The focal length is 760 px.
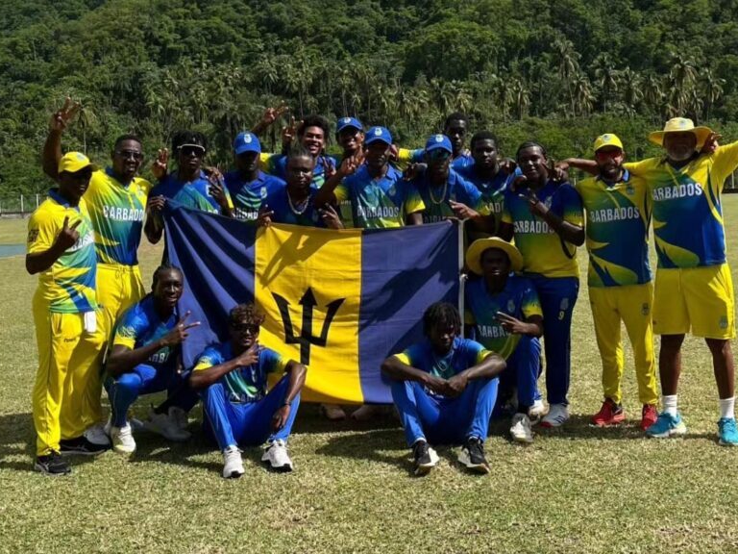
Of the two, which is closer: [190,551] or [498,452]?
[190,551]

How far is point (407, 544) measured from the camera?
4.08 meters

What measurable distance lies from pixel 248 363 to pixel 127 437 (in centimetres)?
113

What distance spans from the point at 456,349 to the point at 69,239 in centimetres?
281

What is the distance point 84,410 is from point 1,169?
7150 cm

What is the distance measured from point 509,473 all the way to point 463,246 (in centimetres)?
214

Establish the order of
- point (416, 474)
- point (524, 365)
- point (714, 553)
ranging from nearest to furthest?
point (714, 553)
point (416, 474)
point (524, 365)

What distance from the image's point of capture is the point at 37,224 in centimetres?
525

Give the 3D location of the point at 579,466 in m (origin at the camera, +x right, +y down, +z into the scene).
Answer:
(1.42, 1.28, 5.16)

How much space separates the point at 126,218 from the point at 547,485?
375 centimetres

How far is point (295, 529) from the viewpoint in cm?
431

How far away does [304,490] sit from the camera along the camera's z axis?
4.90m

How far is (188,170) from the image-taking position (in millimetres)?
6402

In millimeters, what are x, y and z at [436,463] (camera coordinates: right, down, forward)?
(464, 1272, 5227)

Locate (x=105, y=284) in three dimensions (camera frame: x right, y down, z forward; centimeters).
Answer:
(-208, 6, 603)

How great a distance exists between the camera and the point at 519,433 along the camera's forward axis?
571 centimetres

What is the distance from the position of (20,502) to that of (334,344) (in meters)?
2.67

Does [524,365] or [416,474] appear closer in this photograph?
[416,474]

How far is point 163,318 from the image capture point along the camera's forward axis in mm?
6012

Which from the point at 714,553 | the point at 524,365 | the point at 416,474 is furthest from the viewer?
the point at 524,365

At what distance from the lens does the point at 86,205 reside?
19.7ft

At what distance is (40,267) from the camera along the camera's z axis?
17.0ft
